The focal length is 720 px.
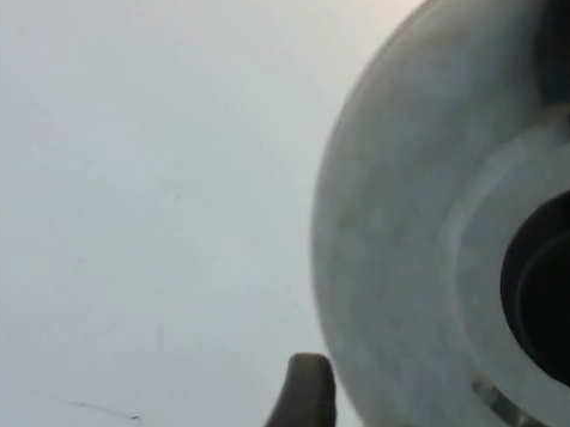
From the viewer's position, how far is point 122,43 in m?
0.484

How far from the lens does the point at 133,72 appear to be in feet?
1.615

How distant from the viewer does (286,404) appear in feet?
0.308

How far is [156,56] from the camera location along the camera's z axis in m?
0.509

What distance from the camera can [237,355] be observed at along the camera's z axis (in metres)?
0.593

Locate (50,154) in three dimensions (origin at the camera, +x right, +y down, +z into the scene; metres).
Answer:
(-0.143, -0.036, 0.441)

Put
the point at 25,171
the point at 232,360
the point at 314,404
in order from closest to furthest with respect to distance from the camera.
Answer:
the point at 314,404 < the point at 25,171 < the point at 232,360

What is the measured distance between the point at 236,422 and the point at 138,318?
5.88 inches

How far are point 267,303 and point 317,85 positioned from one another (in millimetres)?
204

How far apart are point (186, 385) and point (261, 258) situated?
125 millimetres

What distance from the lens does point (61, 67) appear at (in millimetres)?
448

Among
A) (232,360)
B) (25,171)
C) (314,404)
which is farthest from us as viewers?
(232,360)

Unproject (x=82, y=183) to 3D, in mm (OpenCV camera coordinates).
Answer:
(-129, -19, 459)

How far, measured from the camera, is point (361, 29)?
28.02 inches

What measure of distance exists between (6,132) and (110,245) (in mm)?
102

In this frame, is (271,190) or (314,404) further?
(271,190)

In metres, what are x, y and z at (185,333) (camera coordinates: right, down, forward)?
(-0.075, 0.090, 0.542)

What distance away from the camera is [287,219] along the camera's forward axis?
63.5cm

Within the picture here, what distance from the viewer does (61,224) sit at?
1.471 ft

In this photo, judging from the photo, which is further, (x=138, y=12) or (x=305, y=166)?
(x=305, y=166)

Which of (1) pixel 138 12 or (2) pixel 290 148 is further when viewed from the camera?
(2) pixel 290 148

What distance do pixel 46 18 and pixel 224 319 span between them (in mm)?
264

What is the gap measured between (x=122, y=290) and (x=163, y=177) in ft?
0.280
